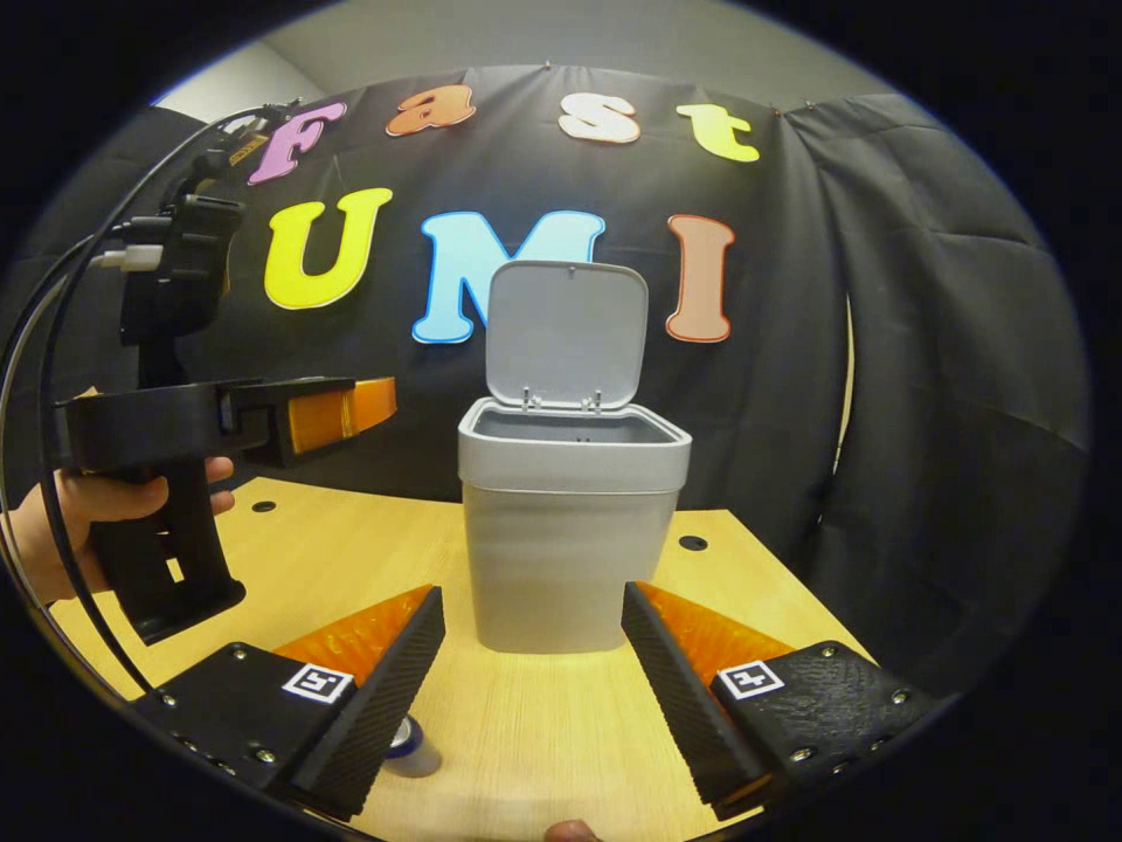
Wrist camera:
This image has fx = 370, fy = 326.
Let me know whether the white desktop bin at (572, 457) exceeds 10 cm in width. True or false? True
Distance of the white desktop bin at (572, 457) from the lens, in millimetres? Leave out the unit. 274
